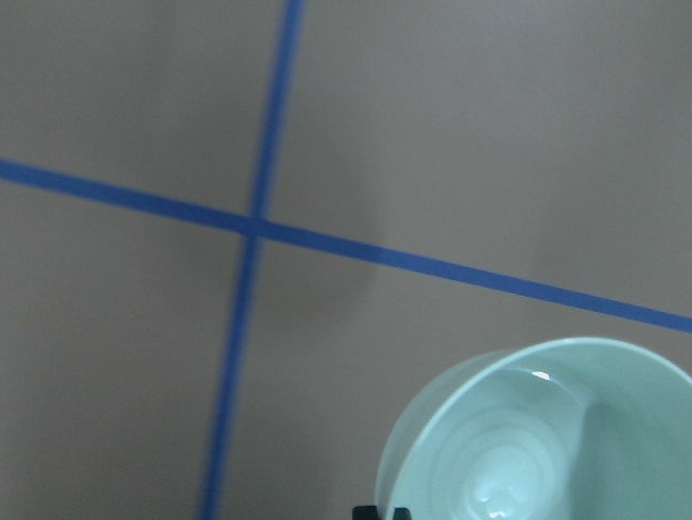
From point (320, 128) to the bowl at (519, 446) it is 17.9 cm.
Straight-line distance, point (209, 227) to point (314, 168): 6.3 cm.
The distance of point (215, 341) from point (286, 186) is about 8.9 cm.
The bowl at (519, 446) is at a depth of 20.5 cm.
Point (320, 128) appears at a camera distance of 27.0 cm.
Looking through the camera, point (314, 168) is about 27.1 cm away.
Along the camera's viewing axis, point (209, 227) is 26.2 cm out.
